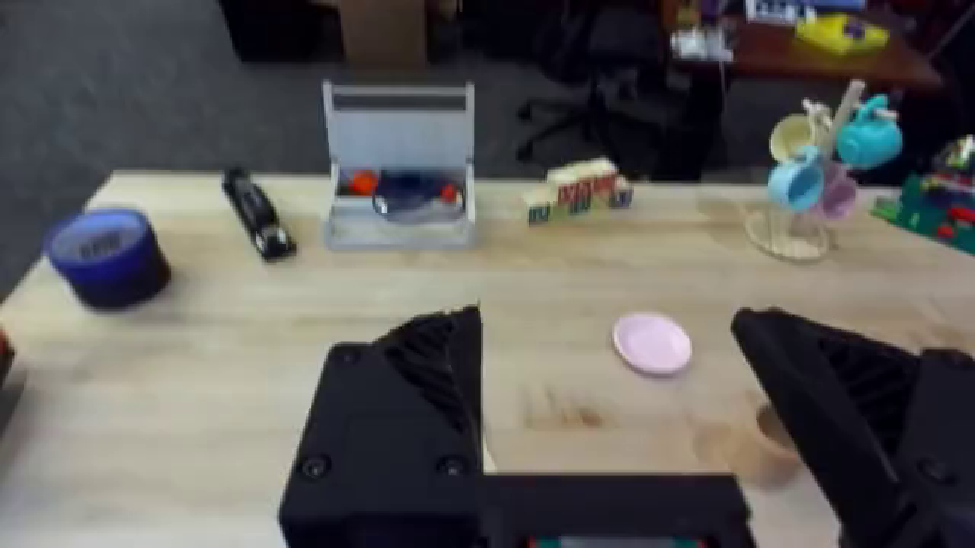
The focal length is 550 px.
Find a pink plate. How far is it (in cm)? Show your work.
Position in the image: (654, 343)
Opposite edges: (614, 344), (690, 344)
Apparent size = 690 - 614 = 76 px
Physical size ≈ 7.9 cm
Depth = focal length × physical size / apparent size = 550 × 7.9 / 76 = 57.2 cm
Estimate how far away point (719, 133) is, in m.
2.608
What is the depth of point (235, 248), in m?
0.664
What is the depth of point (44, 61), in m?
3.105
